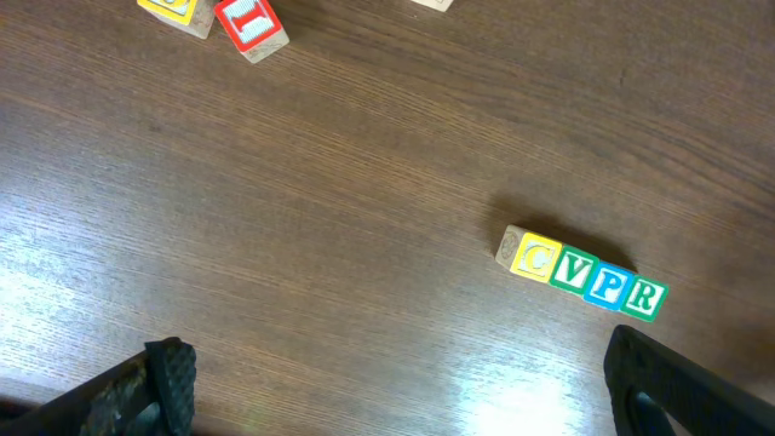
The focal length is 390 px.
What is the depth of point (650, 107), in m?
0.290
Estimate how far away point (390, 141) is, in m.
0.277
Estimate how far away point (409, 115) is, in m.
0.275
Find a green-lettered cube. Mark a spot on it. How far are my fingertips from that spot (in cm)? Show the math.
Where the fingertips would meet: at (384, 357), depth ≈ 9.5 cm
Green-lettered cube: at (577, 262), depth ≈ 27.0 cm
Forward = object depth − fingertip depth = 27.0 − 9.5 = 17.5 cm
Right of the fingertips ≈ 13.1 cm
Down from the fingertips ≈ -0.4 cm
Straight-line distance = √(forward² + right² + down²) = √(17.5² + 13.1² + (-0.4)²) = 21.9 cm
